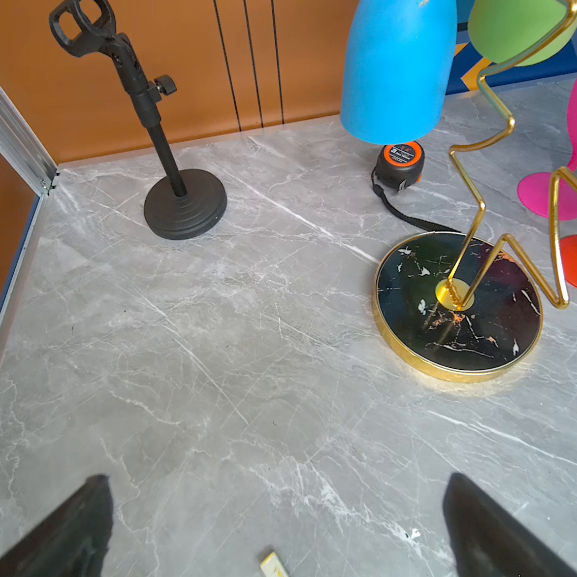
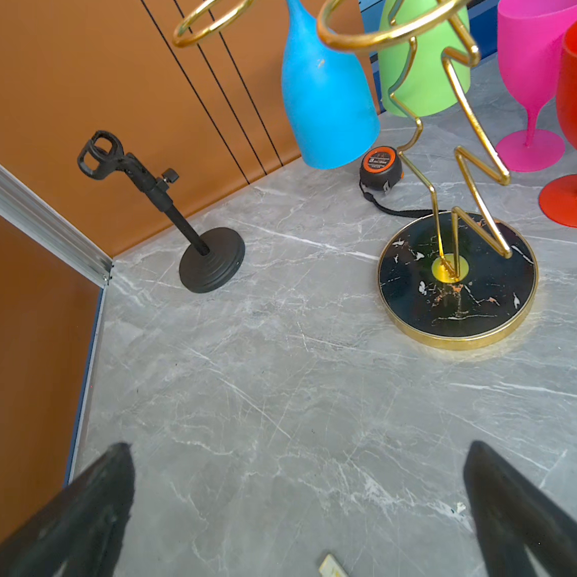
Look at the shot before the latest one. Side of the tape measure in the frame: right.
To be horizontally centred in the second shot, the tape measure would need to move left.
